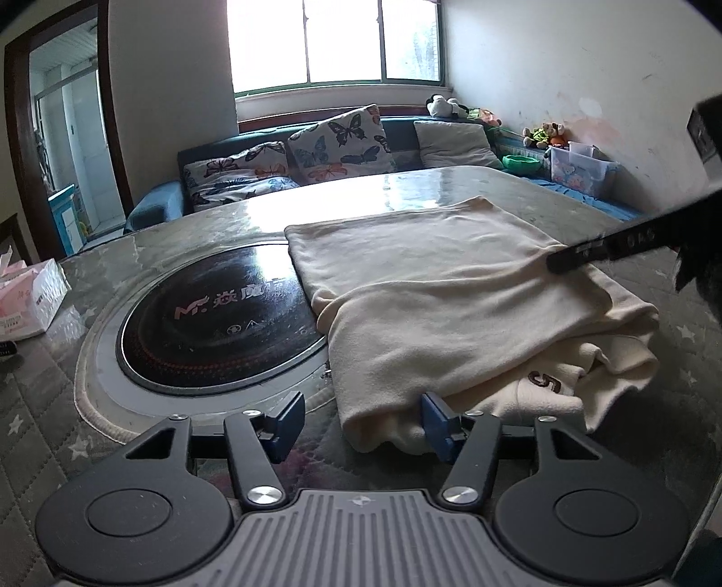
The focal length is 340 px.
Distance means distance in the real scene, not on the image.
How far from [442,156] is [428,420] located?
7.360 ft

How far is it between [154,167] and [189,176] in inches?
12.90

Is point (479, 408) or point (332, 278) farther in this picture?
point (332, 278)

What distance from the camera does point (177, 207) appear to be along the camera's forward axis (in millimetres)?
1324

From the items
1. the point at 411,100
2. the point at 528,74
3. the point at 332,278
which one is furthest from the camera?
the point at 411,100

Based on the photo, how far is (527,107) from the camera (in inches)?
76.67

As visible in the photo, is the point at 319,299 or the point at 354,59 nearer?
the point at 319,299

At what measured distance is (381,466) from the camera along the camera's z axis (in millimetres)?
150

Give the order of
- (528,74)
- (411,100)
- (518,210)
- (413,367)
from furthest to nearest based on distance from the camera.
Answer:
(411,100)
(528,74)
(518,210)
(413,367)

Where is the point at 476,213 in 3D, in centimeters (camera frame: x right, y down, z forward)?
(14.8, -13.8, 40.9)

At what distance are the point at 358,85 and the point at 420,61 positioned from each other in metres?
0.768

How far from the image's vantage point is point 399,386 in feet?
0.537

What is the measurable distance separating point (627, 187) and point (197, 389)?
91.13 inches

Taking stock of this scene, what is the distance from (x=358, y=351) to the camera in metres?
0.184

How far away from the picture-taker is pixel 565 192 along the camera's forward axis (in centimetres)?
158.0

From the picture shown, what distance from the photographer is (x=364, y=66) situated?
2325 millimetres

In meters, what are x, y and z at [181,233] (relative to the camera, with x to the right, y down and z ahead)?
(-0.272, -0.127, 0.439)

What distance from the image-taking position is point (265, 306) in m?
0.274

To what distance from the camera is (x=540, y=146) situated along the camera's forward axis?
6.141ft

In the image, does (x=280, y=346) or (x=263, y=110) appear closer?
(x=280, y=346)

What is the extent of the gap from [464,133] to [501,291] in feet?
7.412

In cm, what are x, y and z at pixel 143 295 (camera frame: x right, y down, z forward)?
(-23.4, -2.4, 30.3)

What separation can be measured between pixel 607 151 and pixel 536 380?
7.375 feet
